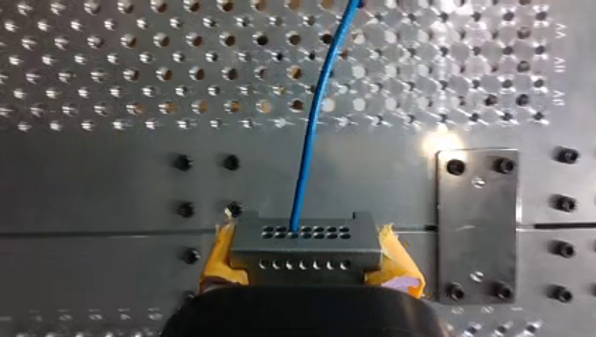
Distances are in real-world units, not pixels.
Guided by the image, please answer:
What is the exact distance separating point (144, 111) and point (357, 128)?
0.439ft

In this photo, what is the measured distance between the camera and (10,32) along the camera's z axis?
0.847 ft

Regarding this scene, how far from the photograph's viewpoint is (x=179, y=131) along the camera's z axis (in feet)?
0.874

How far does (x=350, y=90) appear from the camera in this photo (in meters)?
0.263

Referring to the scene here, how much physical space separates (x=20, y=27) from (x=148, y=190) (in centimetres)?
12.5

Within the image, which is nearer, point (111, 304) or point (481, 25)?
point (481, 25)

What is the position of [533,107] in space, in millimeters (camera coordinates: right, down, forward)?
(145, -45, 265)

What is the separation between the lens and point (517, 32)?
259 millimetres

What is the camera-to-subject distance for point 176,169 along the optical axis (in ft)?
0.884

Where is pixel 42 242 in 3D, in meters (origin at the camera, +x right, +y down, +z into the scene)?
(-0.167, 0.040, 0.276)

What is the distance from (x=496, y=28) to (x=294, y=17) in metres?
0.123

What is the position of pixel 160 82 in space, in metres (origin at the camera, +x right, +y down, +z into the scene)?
(-0.086, -0.061, 0.262)

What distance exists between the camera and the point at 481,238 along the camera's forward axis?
10.66 inches

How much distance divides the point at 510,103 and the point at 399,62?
0.243ft

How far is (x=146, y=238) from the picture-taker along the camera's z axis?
275mm

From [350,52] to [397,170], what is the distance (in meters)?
0.079

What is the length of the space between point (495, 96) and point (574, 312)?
0.505 feet

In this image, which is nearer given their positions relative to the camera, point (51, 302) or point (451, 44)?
point (451, 44)

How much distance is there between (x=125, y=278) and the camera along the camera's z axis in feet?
0.915

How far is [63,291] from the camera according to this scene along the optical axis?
0.919 feet
